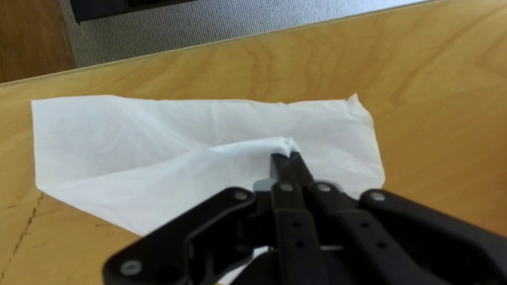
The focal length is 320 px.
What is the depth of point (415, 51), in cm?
22.4
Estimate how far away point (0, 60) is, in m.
0.893
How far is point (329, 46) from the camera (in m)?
0.213
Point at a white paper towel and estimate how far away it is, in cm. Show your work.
Location: (137, 156)
Edges: (35, 165), (381, 165)
Apparent span = 381 − 35 = 346 px
Physical span ≈ 21.3 cm
Distance = focal length × physical span / apparent span = 320 × 21.3 / 346 = 19.7 cm
